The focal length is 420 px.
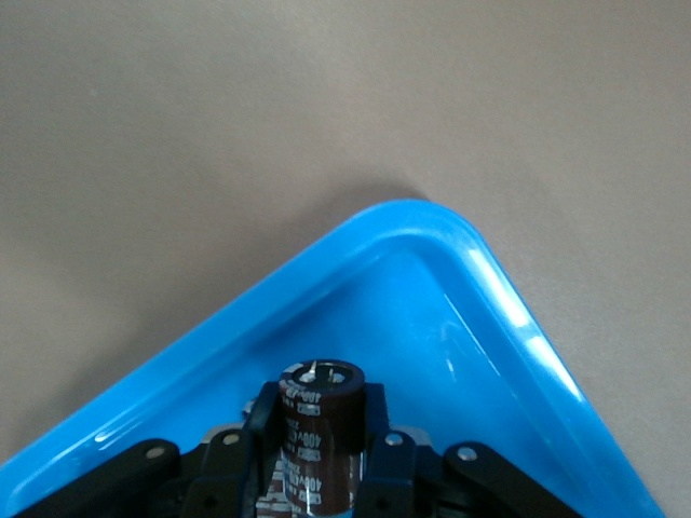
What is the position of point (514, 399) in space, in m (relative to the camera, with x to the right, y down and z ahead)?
(0.079, 0.065, 0.198)

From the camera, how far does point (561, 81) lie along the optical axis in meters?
0.18

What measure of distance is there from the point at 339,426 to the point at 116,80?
0.571 feet

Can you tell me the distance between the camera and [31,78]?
185 mm

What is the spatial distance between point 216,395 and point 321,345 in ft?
0.19

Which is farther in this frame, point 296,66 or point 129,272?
point 129,272

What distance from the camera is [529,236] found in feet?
0.62

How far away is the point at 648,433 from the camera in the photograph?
0.20 meters

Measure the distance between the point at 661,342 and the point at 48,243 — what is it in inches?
11.59

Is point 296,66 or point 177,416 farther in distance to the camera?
point 177,416

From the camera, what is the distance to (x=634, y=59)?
0.17m

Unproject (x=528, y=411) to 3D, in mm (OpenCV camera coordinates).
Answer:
(85, 70, 198)

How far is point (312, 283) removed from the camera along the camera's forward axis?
16.2cm

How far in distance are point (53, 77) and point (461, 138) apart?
0.18 meters

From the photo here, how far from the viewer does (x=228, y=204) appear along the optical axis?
0.19m

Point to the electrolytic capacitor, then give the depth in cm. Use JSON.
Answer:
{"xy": [315, 433], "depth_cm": 13.0}

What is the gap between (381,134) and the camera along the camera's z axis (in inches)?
7.21

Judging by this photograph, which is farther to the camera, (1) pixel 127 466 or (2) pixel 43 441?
(2) pixel 43 441
